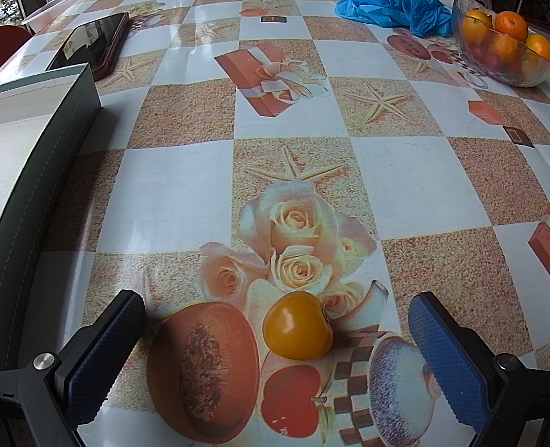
Of the surface at 426,46 and the surface at 104,304, nearest the camera position is the surface at 104,304.
As the crow flies, the surface at 389,78 to the surface at 367,253 is 15 centimeters.
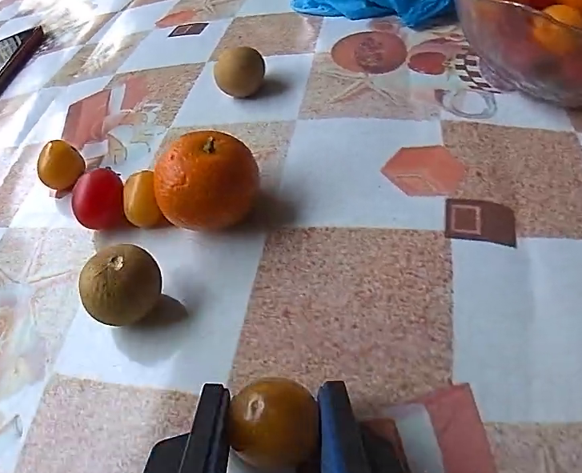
Of the surface at 219,142 and the surface at 276,366, nearest the camera position is the surface at 276,366.
As the crow flies, the surface at 227,238 to the surface at 538,221 is 11 centimeters.
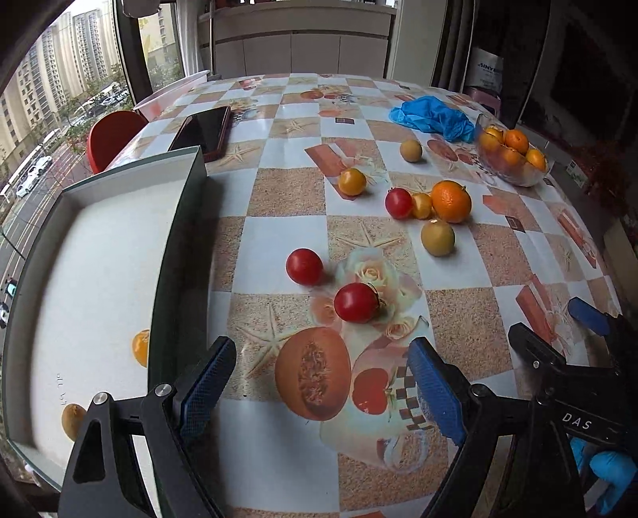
Of the surface at 276,89 and the surface at 245,385, nearest the camera position is the surface at 245,385.
As the crow flies, the surface at 276,89 to the surface at 245,385 is 48 centimeters.
